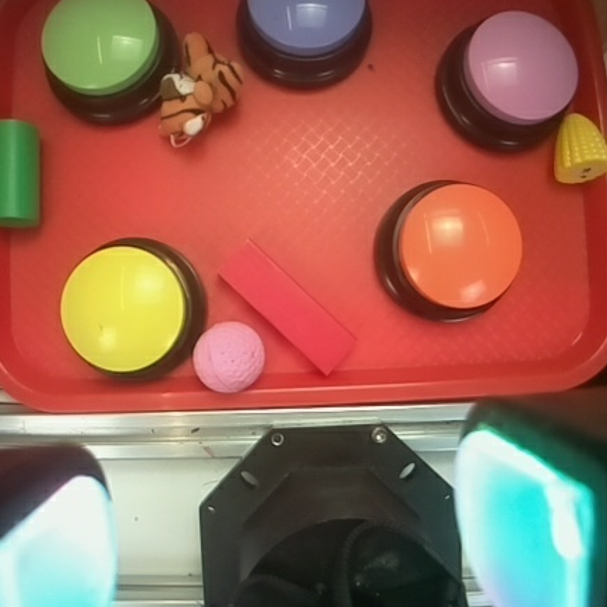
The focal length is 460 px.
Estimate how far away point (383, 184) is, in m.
0.29
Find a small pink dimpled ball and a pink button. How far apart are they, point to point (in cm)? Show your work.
Small pink dimpled ball: at (230, 357), depth: about 26.0 cm
Pink button: at (522, 67), depth: about 26.0 cm
Gap across the image: about 24.0 cm
Depth gap = 26.0 - 26.0 = 0.0 cm
Total distance = sqrt(gap across the image^2 + depth gap^2) = sqrt(24.0^2 + 0.0^2) = 24.0 cm
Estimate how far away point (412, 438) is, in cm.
27.8
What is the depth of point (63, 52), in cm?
25.2
